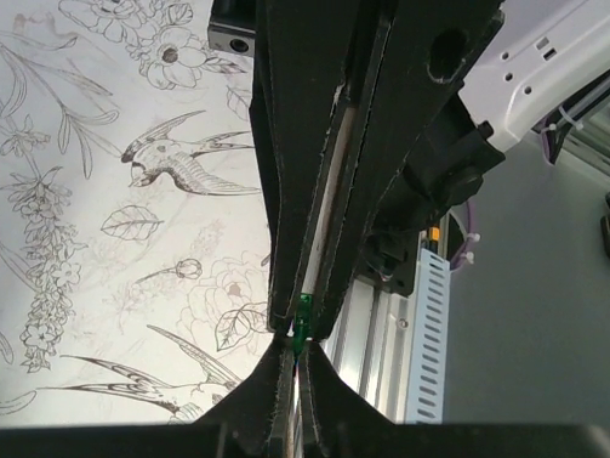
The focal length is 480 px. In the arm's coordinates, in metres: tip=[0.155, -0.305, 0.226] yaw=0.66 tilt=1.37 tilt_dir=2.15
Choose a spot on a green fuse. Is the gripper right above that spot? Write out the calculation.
Green fuse: at (306, 300)
Going straight down, the gripper lands at: (282, 348)
Error right in the picture ≈ -0.003 m
Error up in the picture ≈ 0.004 m
Picture right, in the arm's axes = (cos(yaw), sin(yaw)) = (cos(0.66), sin(0.66)) = (0.790, 0.613)
Picture up, in the arm's axes = (-sin(yaw), cos(yaw)) = (-0.613, 0.790)
Move = error right × picture right + error up × picture up = -0.003 × (0.790, 0.613) + 0.004 × (-0.613, 0.790) = (-0.005, 0.001) m
New position = tip + move = (0.155, -0.305) + (-0.005, 0.001) = (0.150, -0.304) m
Length of the move = √((-0.005)² + 0.001²) = 0.005 m
Lined up (within 0.02 m)? 0.005 < 0.02, so yes
